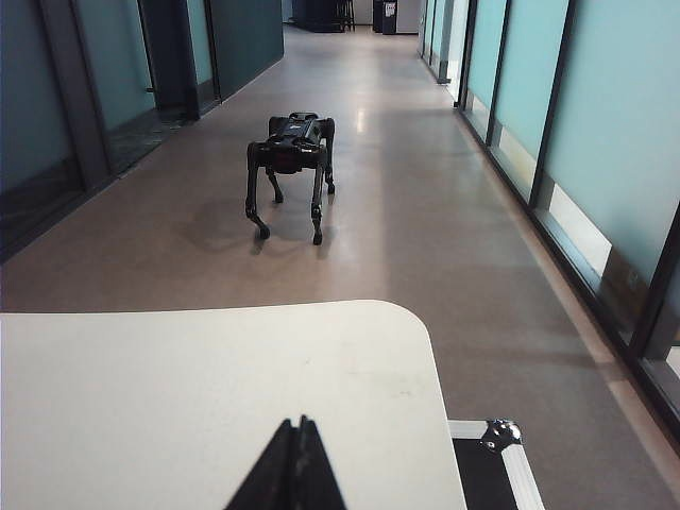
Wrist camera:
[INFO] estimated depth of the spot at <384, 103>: 3.35 meters
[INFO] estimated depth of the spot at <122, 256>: 1.68 meters
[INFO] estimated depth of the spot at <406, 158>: 2.49 meters
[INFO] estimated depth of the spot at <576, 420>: 1.08 meters
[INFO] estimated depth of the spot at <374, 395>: 0.31 meters
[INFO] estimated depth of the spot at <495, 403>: 1.12 meters
